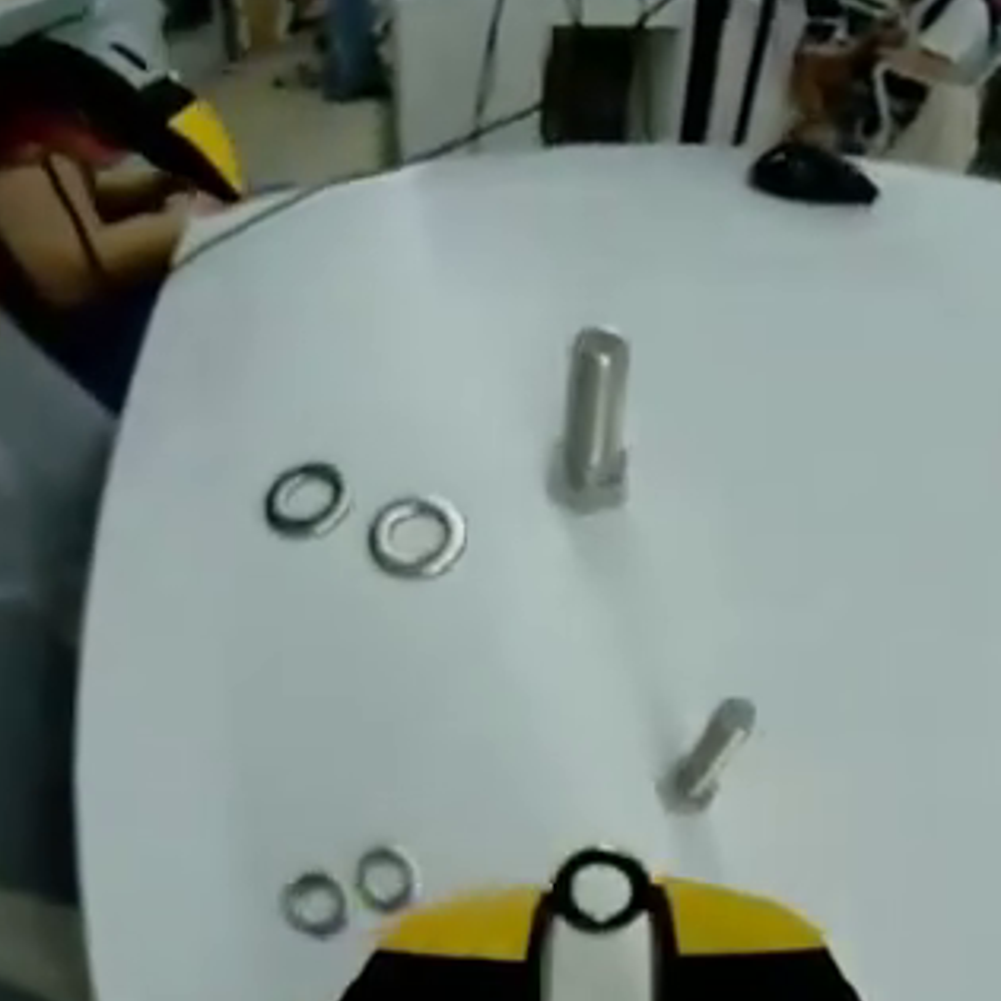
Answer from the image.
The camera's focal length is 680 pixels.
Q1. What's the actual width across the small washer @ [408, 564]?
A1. 4 cm, roughly.

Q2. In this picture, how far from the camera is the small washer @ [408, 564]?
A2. The depth is 23 cm.

